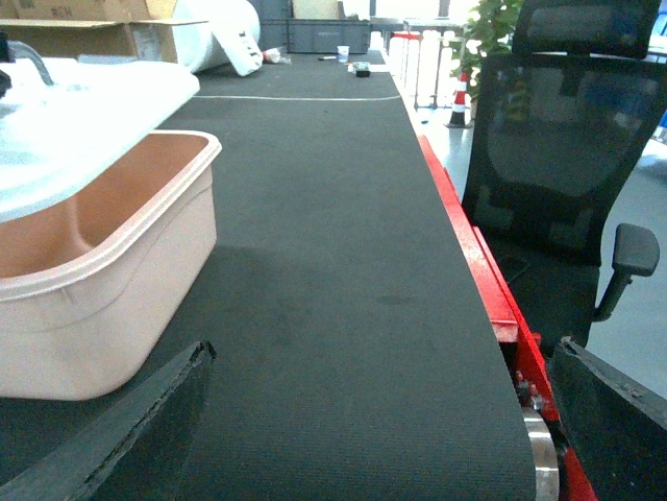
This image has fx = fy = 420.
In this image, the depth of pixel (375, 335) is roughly 42 cm.
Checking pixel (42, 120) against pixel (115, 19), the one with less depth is pixel (42, 120).
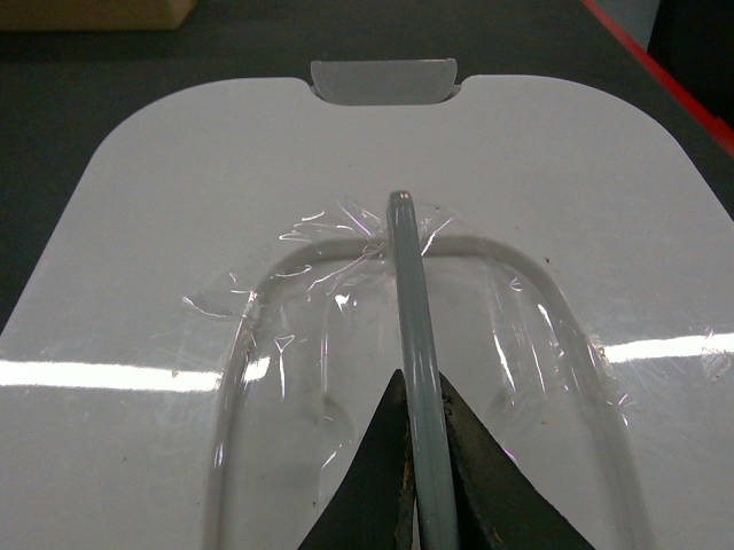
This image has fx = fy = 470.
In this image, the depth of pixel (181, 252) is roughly 15 cm.
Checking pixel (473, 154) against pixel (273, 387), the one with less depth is pixel (273, 387).
